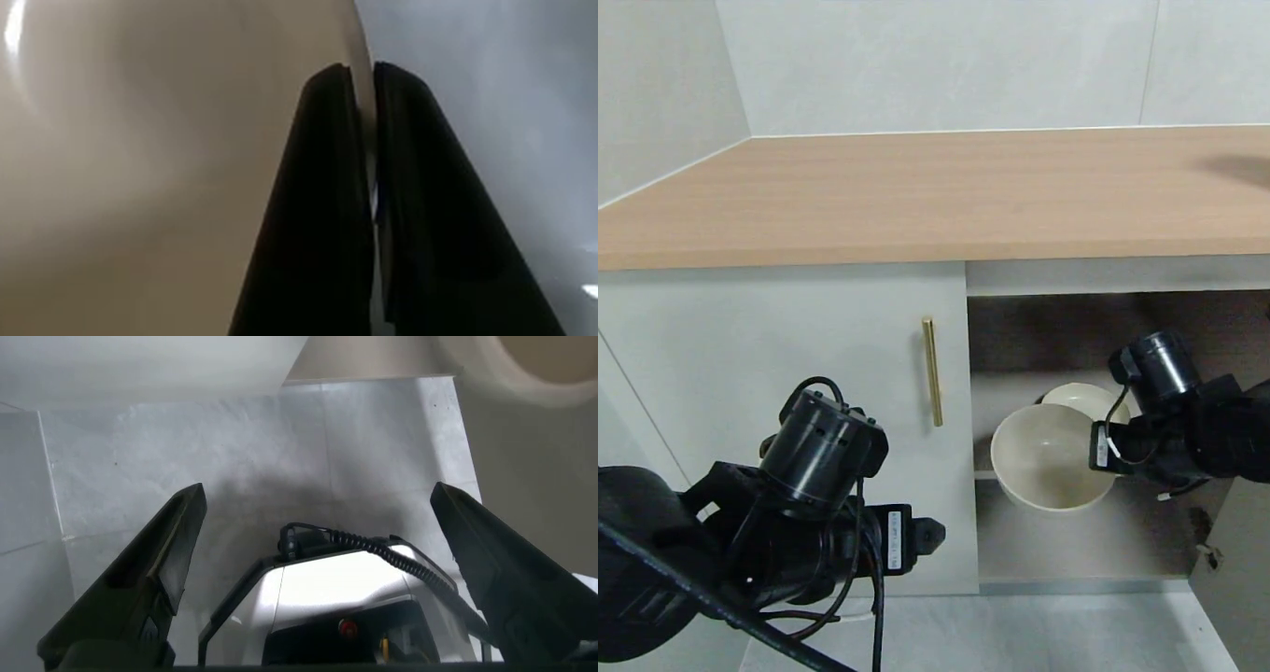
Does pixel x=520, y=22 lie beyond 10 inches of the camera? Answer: yes
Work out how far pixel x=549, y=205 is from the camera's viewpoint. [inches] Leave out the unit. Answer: 25
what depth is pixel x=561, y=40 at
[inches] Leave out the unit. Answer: 24
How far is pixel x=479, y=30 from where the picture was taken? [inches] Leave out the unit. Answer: 24
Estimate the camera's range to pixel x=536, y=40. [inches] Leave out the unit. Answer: 24
